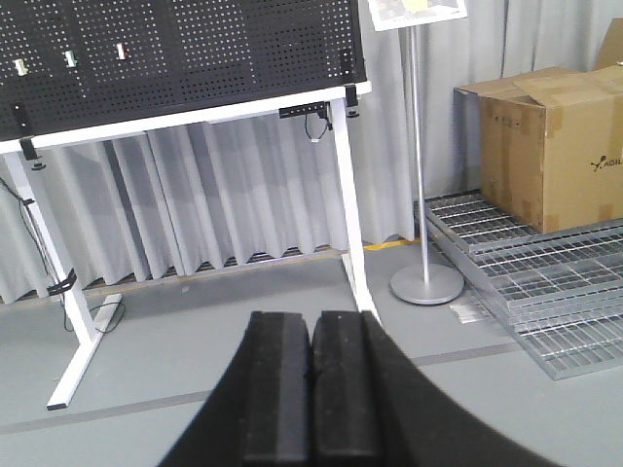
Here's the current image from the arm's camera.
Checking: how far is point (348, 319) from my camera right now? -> 0.4 ft
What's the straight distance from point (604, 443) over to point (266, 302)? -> 3.9 ft
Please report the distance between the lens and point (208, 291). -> 6.8 ft
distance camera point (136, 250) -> 7.1 ft
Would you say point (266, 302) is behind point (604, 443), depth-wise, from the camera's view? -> Yes
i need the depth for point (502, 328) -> 5.2 ft
